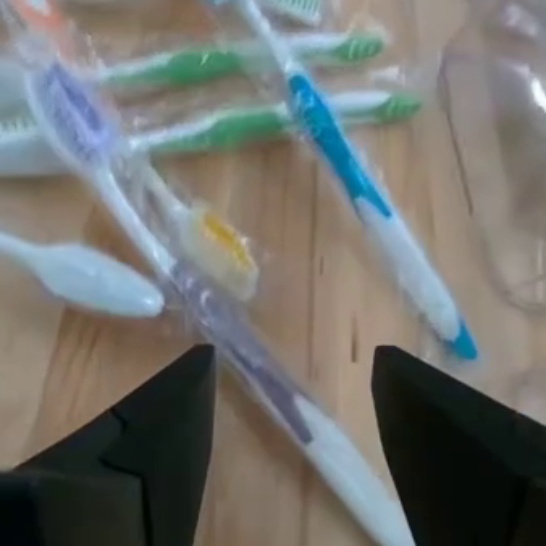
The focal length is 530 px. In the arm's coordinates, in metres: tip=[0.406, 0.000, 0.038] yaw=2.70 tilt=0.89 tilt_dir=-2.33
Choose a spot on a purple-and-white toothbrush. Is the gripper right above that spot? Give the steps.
Purple-and-white toothbrush: pixel (246, 348)
Spot straight below the gripper: (219, 414)
Error right in the image ≈ 0.008 m
Error up in the image ≈ 0.019 m
Image right, in the arm's axes = (cos(yaw), sin(yaw)) = (cos(2.70), sin(2.70)) = (-0.904, 0.427)
Image up, in the arm's axes = (-sin(yaw), cos(yaw)) = (-0.427, -0.904)
Move = error right × image right + error up × image up = 0.008 × (-0.904, 0.427) + 0.019 × (-0.427, -0.904) = (-0.015, -0.014) m
Target = tip + move = (0.406, 0.000) + (-0.015, -0.014) = (0.391, -0.014) m
Length of the move = √((-0.015)² + (-0.014)²) = 0.021 m
Lined up (within 0.02 m)? 0.021 ≥ 0.02, so no
